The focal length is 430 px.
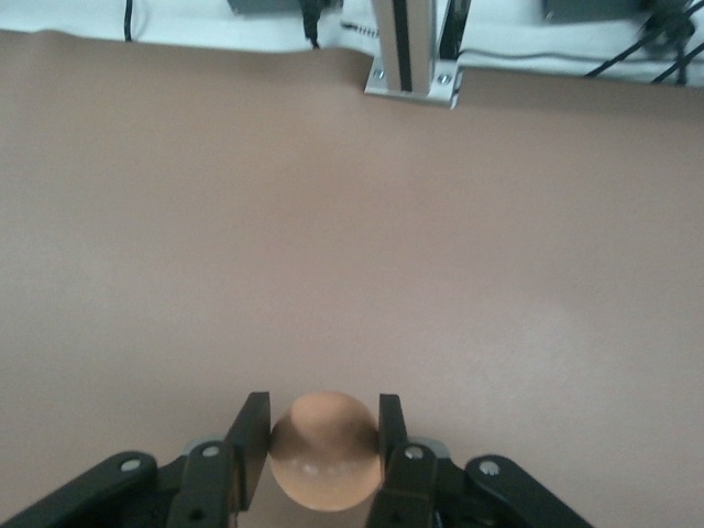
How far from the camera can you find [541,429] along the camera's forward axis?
0.956ft

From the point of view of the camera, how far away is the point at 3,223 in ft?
1.40

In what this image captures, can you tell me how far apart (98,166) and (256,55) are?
19.8cm

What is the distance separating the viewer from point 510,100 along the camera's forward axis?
0.37 meters

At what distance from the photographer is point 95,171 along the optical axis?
42.8 centimetres

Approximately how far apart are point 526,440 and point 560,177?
0.20 meters

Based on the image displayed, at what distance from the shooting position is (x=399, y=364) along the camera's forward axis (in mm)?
321

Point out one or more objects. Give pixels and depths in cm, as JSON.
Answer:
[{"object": "egg", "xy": [323, 448], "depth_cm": 14.9}]

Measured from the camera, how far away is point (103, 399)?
35.2cm

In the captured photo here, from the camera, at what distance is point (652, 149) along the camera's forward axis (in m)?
0.34

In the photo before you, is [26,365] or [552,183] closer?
[552,183]

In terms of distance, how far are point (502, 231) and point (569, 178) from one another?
2.80 inches

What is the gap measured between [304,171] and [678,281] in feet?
1.01

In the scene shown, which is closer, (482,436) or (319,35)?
(482,436)

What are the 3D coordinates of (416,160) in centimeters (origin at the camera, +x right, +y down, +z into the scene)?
(5.4, -9.2, 37.1)

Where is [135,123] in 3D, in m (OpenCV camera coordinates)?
(-0.228, -0.148, 0.439)

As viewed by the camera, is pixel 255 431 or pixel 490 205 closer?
pixel 255 431

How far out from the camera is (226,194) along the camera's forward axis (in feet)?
1.29
